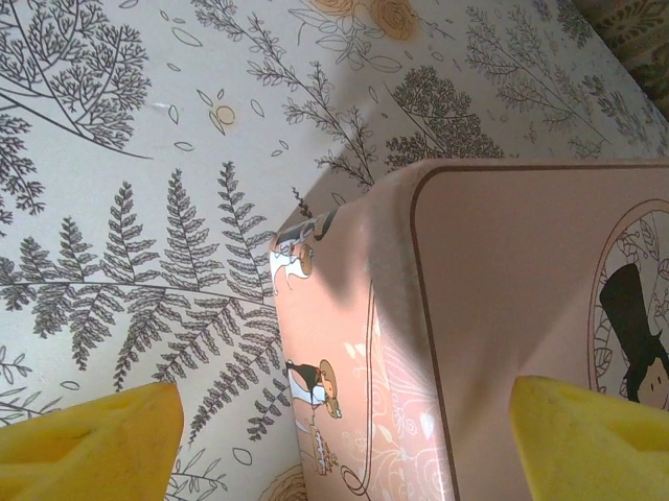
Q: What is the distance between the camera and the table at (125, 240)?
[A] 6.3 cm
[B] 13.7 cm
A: [B] 13.7 cm
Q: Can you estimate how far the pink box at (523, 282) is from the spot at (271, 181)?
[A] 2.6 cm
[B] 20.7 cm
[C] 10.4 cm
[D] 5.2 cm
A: [C] 10.4 cm
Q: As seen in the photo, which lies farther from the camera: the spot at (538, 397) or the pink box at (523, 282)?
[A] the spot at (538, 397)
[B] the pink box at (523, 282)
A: [B] the pink box at (523, 282)
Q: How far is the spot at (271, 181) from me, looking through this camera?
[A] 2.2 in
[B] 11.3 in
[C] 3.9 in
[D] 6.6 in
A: [D] 6.6 in
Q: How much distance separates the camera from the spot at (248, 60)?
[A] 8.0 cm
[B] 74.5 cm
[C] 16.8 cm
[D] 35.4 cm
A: [C] 16.8 cm
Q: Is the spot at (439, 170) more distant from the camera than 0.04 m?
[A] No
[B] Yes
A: [B] Yes
